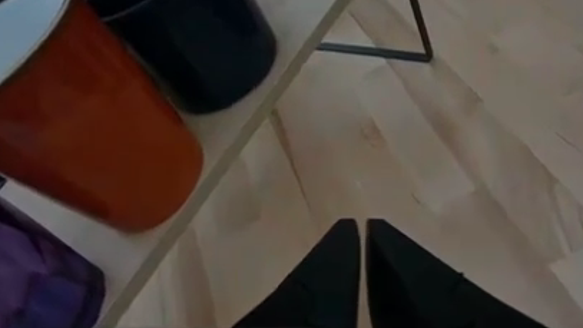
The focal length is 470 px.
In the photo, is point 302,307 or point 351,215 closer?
point 302,307

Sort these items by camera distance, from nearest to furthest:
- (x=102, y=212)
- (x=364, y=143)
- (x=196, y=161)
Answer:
(x=102, y=212)
(x=196, y=161)
(x=364, y=143)

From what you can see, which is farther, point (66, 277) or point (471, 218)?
point (471, 218)

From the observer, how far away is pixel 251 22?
300mm

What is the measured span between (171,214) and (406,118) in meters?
0.247

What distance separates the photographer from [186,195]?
281mm

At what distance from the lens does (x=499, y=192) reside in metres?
0.347

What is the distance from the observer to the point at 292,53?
0.320 meters

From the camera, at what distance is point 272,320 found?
62 millimetres

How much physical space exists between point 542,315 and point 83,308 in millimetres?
274

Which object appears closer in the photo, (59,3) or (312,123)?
(59,3)

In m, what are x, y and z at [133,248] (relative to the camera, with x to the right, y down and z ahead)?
(-0.092, 0.049, 0.278)

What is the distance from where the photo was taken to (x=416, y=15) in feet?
1.375

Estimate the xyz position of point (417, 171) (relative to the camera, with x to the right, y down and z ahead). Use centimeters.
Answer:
(10.9, 0.6, 39.2)

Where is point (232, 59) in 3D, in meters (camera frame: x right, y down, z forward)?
(-0.037, -0.066, 0.297)

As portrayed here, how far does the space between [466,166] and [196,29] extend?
23.6 centimetres

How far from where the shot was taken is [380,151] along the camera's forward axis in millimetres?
424

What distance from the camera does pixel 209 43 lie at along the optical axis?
0.284m

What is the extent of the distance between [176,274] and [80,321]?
19.6cm

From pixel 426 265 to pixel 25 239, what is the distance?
22.3 cm

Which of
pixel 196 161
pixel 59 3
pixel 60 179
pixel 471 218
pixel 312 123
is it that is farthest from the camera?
pixel 312 123

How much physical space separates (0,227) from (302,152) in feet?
0.934

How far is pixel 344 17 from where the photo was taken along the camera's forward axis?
0.572m
